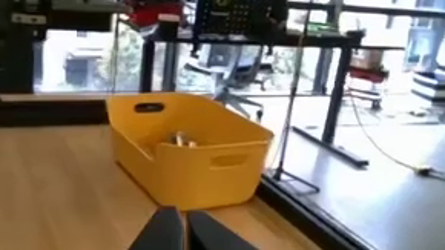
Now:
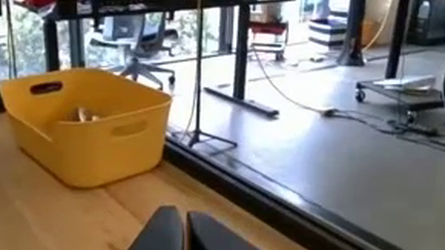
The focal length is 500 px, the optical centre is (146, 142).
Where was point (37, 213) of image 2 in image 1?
[128, 228]
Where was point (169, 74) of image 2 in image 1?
[257, 108]
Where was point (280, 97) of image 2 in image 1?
[372, 147]
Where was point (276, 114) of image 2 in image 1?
[366, 164]
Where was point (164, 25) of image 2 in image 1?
[261, 58]
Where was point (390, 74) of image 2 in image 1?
out of view
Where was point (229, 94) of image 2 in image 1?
[317, 136]
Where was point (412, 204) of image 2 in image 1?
out of view
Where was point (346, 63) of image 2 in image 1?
out of view
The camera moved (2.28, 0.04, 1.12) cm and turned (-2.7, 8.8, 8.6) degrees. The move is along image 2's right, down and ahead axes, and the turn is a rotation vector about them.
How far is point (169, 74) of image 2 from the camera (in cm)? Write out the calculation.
In image 1: (257, 108)
Lens distortion: small
Corrected for the turn = (257, 108) rotated by (2.7, -8.8, -8.6) degrees = (171, 75)
Disparity in x = 171 - 169 = 2 px, too small to triangulate
Depth by eye ≈ 378.2 cm
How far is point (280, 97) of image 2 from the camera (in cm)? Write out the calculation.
In image 1: (372, 147)
Lens distortion: small
Corrected for the turn = (372, 147) rotated by (2.7, -8.8, -8.6) degrees = (282, 97)
Disparity in x = 282 - 280 = 2 px, too small to triangulate
Depth by eye ≈ 359.5 cm
